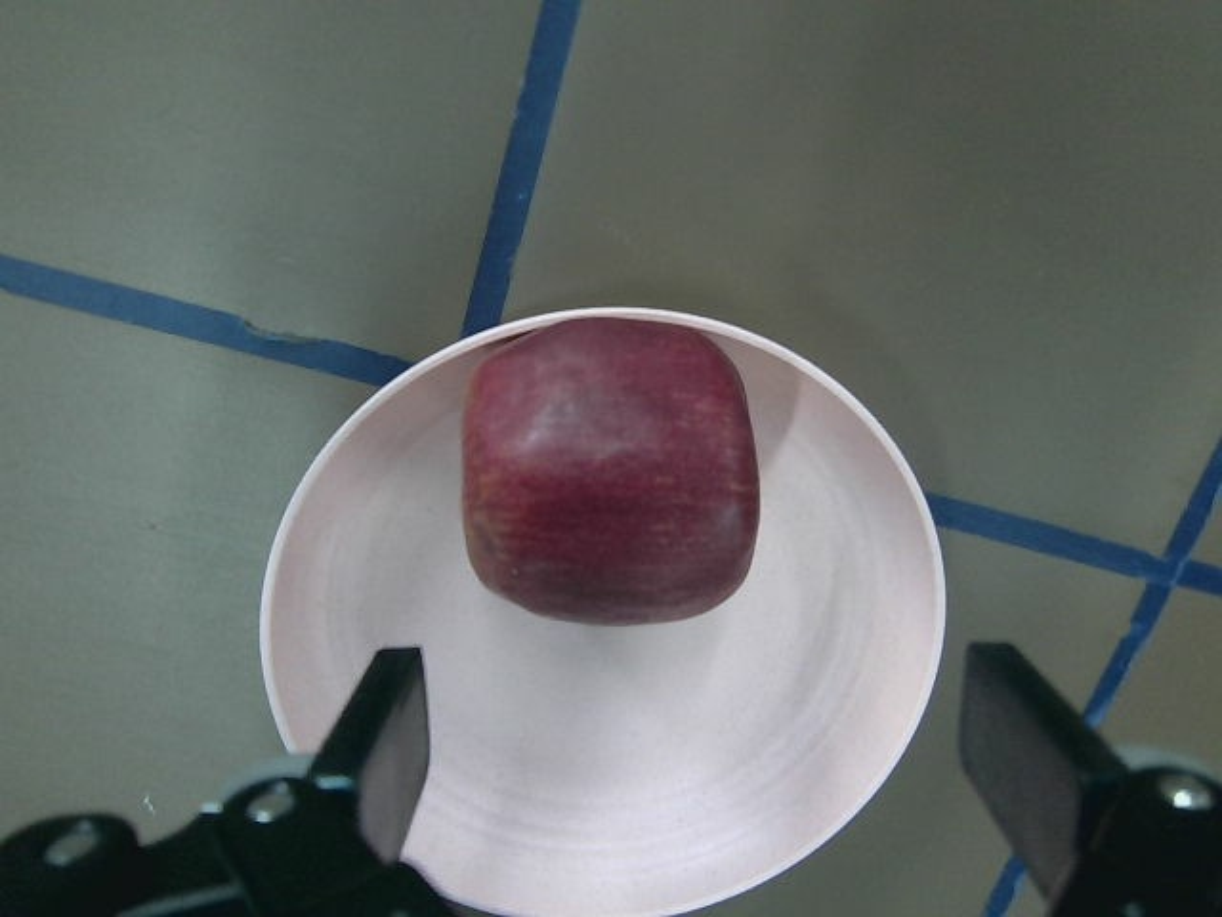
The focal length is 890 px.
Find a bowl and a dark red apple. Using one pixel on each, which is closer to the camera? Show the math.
Bowl: pixel (625, 772), depth ≈ 29.9 cm
Dark red apple: pixel (608, 444), depth ≈ 18.7 cm
Comparison: 18.7 < 29.9
Answer: dark red apple
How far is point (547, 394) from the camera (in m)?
0.191
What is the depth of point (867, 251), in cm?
25.9
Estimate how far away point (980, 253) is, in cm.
26.2
